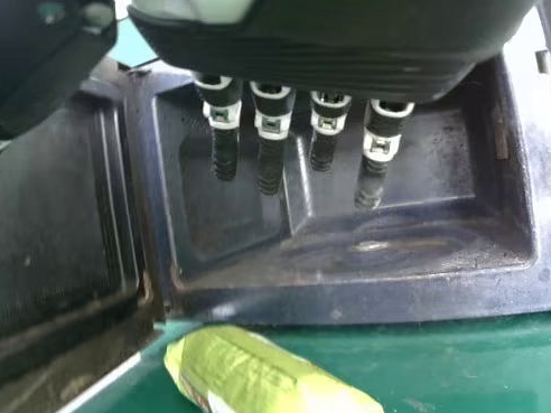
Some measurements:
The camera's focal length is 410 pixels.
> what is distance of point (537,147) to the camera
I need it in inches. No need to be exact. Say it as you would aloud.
ten inches
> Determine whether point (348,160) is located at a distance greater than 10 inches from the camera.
yes
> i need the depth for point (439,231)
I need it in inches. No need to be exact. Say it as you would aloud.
nineteen inches
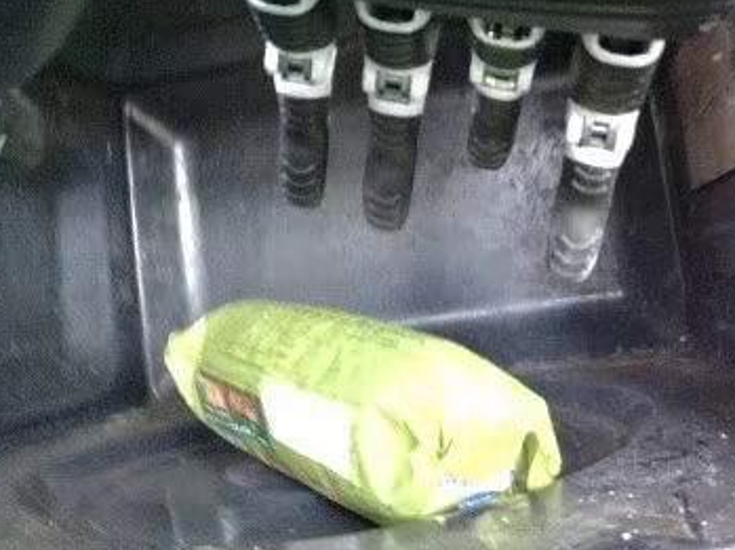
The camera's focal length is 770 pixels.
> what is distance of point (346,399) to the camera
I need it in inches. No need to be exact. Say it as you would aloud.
eight inches
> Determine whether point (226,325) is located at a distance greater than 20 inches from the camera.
no
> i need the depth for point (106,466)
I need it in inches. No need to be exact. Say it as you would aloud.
eleven inches
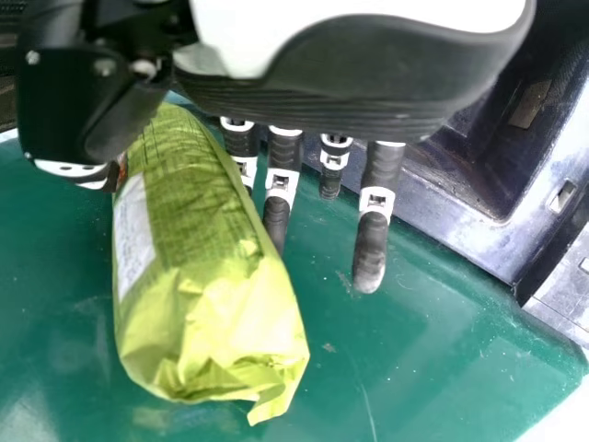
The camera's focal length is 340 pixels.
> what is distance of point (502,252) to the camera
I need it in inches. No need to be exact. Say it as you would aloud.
nine inches
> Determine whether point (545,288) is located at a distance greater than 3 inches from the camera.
yes
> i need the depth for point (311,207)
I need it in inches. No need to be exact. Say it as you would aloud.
nine inches
